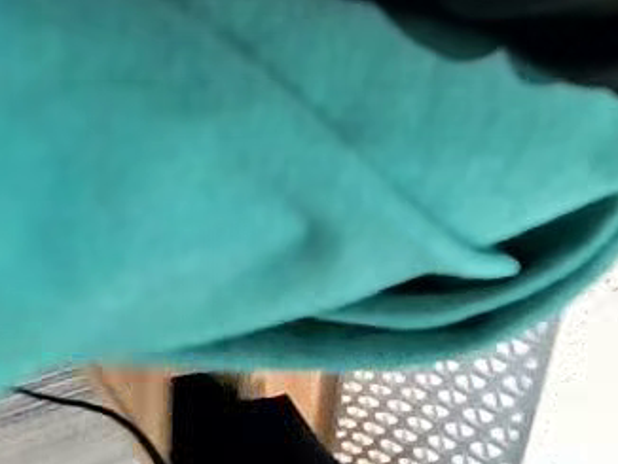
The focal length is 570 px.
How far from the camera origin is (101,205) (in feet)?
0.23

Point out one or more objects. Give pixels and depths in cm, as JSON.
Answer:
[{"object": "teal folds", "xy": [116, 152], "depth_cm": 6.8}]

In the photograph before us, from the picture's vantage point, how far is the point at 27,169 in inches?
2.64

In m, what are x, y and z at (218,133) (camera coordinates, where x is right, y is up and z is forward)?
(-0.011, 0.012, 0.069)

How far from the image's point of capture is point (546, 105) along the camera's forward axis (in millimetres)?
76

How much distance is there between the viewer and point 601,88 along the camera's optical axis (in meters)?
0.07

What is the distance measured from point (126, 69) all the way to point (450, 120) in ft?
0.13

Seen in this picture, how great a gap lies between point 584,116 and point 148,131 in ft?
0.19

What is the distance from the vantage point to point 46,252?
0.228 ft

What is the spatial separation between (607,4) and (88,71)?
0.192ft

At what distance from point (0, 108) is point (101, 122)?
0.45 inches

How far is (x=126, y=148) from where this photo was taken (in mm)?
68

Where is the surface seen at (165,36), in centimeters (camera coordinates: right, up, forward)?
(-1.7, 2.4, 6.7)

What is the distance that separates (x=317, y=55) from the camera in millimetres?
70

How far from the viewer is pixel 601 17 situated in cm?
6.2
